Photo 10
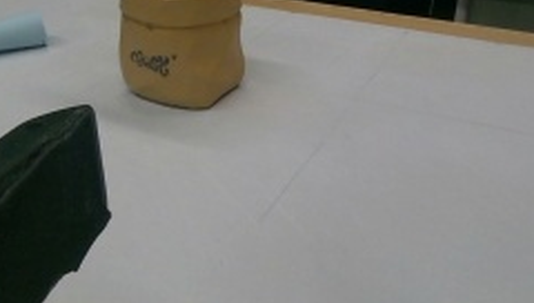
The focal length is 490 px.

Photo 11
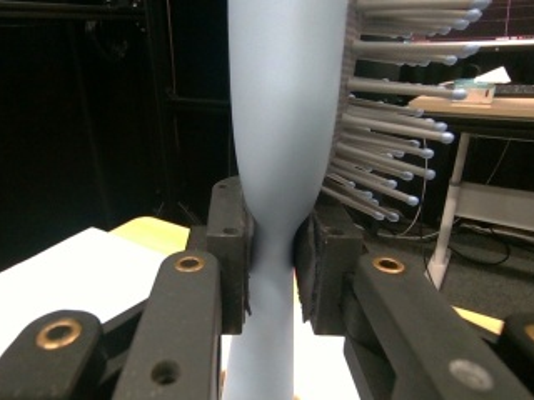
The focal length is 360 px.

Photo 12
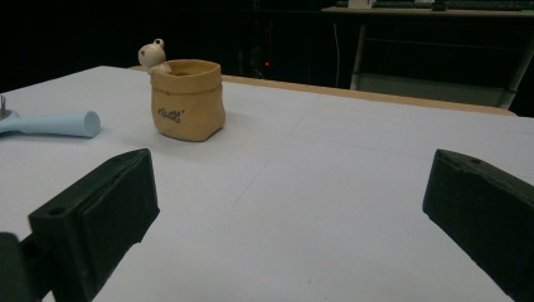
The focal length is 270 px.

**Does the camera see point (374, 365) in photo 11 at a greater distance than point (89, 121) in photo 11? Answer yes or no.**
no

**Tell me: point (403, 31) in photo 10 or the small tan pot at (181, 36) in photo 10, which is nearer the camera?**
the small tan pot at (181, 36) in photo 10

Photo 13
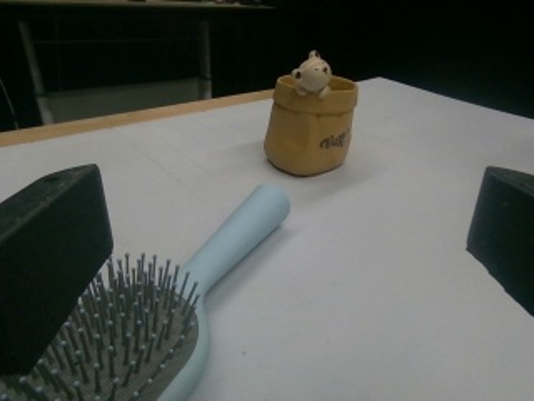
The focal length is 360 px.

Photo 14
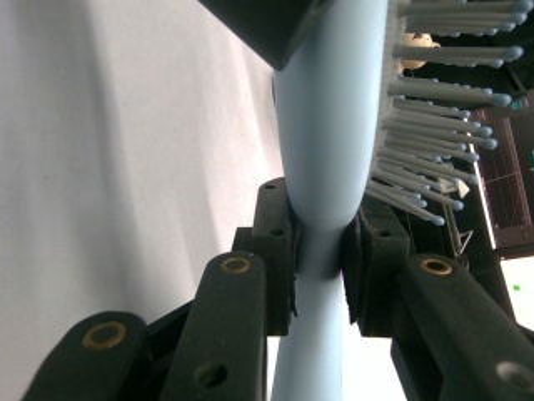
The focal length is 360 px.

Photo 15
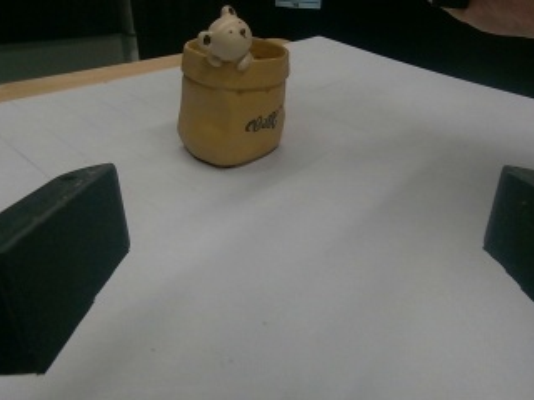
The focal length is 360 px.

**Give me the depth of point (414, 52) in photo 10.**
392 millimeters

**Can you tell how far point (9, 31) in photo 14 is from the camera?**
96 millimeters

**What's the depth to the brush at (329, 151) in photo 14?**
73 millimeters

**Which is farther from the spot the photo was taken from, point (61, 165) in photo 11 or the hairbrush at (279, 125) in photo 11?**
point (61, 165) in photo 11

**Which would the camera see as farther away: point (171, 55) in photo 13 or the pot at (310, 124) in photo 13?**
point (171, 55) in photo 13

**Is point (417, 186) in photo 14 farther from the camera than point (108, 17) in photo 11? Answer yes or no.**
no

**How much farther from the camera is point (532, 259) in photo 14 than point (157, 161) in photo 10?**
1167 millimeters

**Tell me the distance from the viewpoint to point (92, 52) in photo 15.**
1653 millimeters

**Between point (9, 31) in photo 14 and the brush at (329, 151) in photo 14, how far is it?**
89 millimeters

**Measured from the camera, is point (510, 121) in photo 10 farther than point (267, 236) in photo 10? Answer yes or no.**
yes

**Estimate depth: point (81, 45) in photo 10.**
425 millimeters

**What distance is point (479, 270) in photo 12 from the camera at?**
164 millimeters

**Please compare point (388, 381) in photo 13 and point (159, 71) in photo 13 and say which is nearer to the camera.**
point (388, 381) in photo 13

